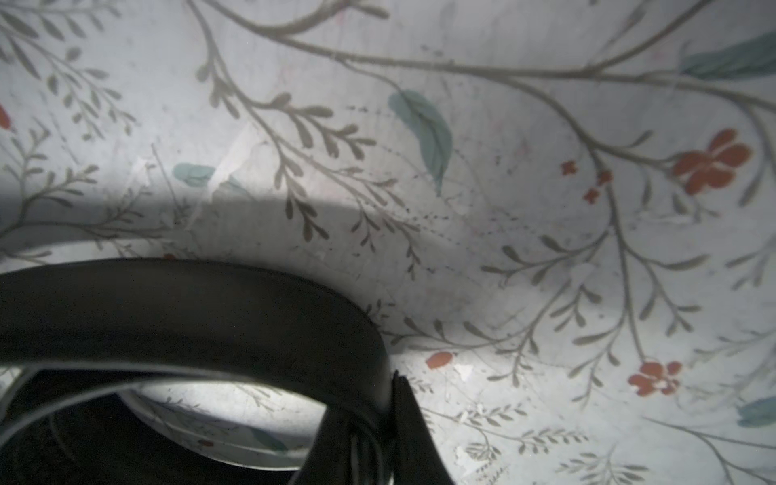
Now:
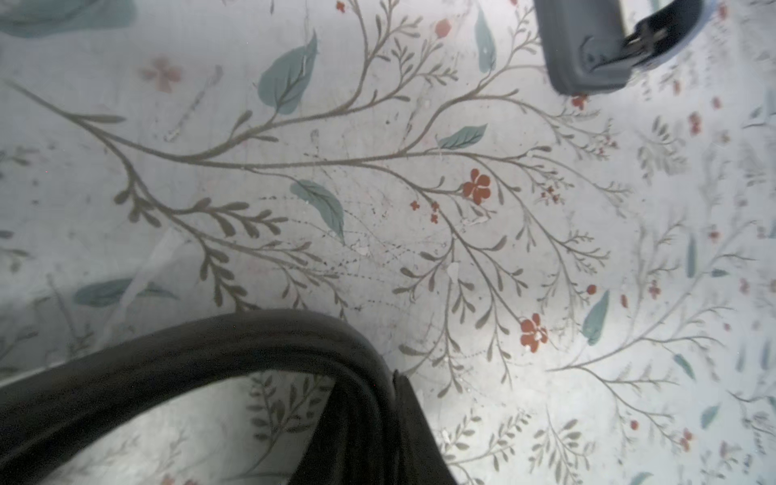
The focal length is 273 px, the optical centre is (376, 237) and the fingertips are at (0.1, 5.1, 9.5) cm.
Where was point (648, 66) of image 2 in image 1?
out of view
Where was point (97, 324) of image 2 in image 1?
[191, 200]
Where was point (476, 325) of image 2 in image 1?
[575, 340]
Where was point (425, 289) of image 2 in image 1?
[526, 280]
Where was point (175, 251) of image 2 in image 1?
[252, 150]
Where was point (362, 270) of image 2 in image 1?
[451, 232]
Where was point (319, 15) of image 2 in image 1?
out of view
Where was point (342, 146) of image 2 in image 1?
[487, 42]
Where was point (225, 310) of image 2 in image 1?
[294, 224]
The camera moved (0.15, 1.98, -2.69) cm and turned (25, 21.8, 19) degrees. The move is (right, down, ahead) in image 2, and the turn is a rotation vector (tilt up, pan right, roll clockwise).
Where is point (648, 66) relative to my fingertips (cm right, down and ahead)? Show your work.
In image 1: out of view, so can't triangulate
Depth by eye ≈ 17.7 cm
Right of the camera ≈ 17.8 cm
Down from the camera ≈ -10.4 cm
Offset = (right, down, depth) - fingertips = (17.8, -10.4, 17.7) - (0.1, 5.1, 9.5) = (17.7, -15.5, 8.2) cm
Between the fingers? no
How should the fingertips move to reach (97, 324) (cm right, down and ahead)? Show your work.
In image 1: (191, 200)
Lens distortion: small
Corrected for the turn = (191, 200) rotated by (-25, -21.8, -19) degrees = (-48, 467)
Disparity in x = -48 - 97 = -145 px
Pixels from centre = -48 - 376 = -424 px
Depth = (focal length * move right - pixels from centre * move ahead) / disparity = (273 * 0.15 - (-424) * (-2.69)) / (-145) = (40.95 - 1140.56) / (-145) = -1099.61 / (-145) = 7.6 cm
Right of the camera = (x - centre x) * depth / focal length = (97 - 376) * 7.6 / 273 = -7.8 cm
Down from the camera = (y - centre y) * depth / focal length = (324 - 237) * 7.6 / 273 = 2.4 cm
Offset = (right, down, depth) - fingertips = (-7.8, 2.4, 7.6) - (0.1, 5.1, 9.5) = (-7.9, -2.7, -1.9) cm
Between the fingers? no
